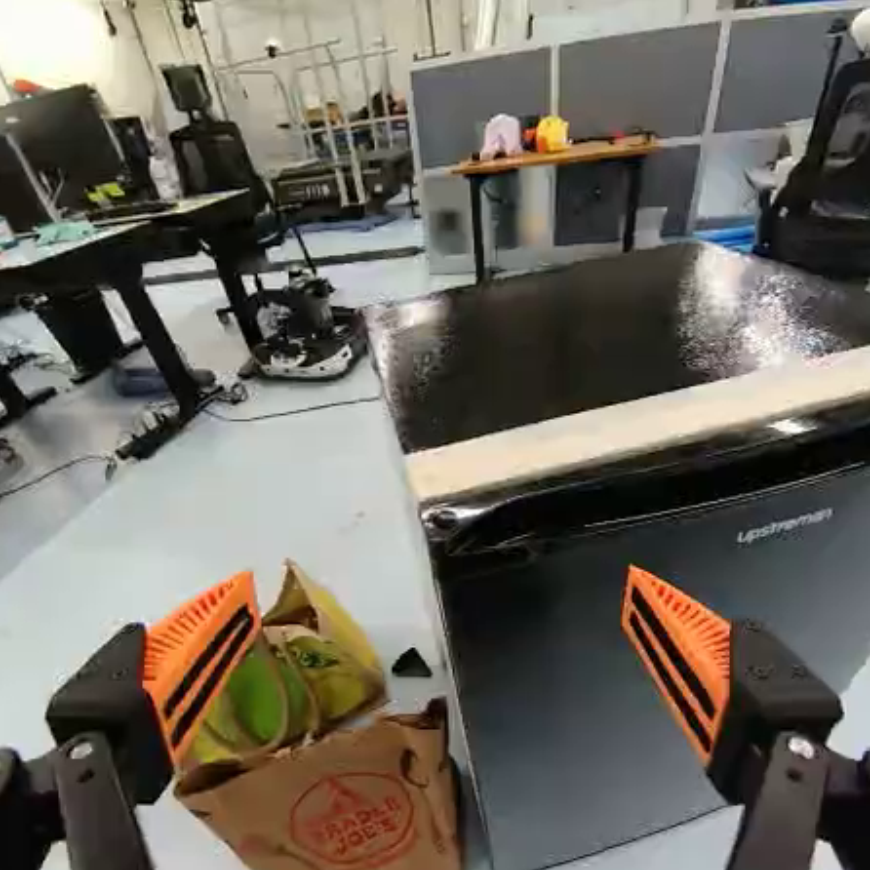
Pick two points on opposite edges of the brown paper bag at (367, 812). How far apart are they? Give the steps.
True size ≈ 32.7 cm
Edges: (234, 850), (456, 788)
Size in the image = sqrt((456 - 234)^2 + (850 - 788)^2) = 230 px
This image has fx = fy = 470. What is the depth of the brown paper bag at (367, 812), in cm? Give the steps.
Depth = focal length * true size / size in the image = 470 * 32.7 / 230 = 66.8 cm
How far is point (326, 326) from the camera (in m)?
2.29
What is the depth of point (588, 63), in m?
2.37
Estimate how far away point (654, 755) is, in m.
0.52
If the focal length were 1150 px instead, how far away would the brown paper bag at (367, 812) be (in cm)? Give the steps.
Depth = focal length * true size / size in the image = 1150 * 32.7 / 230 = 163.5 cm
